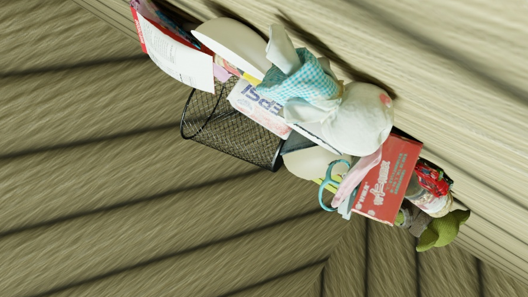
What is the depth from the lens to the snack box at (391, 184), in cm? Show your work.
Opposite edges: (402, 137), (371, 218)
Actual size across the line of sight ≈ 12.8 cm
Apparent size = √((402 − 371)² + (218 − 137)²) = 87 px
Focal length ≈ 540 px
Depth = focal length × actual size / apparent size = 540 × 12.8 / 87 = 79.4 cm
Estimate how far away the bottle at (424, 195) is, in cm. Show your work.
Opposite edges: (408, 183), (451, 209)
Actual size across the line of sight ≈ 8.6 cm
Apparent size = √((451 − 408)² + (209 − 183)²) = 50 px
Depth = focal length × actual size / apparent size = 540 × 8.6 / 50 = 92.9 cm
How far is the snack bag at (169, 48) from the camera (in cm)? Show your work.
Opposite edges: (136, 11), (214, 93)
Actual size across the line of sight ≈ 17.6 cm
Apparent size = √((214 − 136)² + (93 − 11)²) = 113 px
Depth = focal length × actual size / apparent size = 540 × 17.6 / 113 = 84.1 cm
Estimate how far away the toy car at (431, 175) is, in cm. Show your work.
Opposite edges: (415, 166), (449, 190)
Actual size across the line of sight ≈ 6.4 cm
Apparent size = √((449 − 415)² + (190 − 166)²) = 42 px
Depth = focal length × actual size / apparent size = 540 × 6.4 / 42 = 82.3 cm
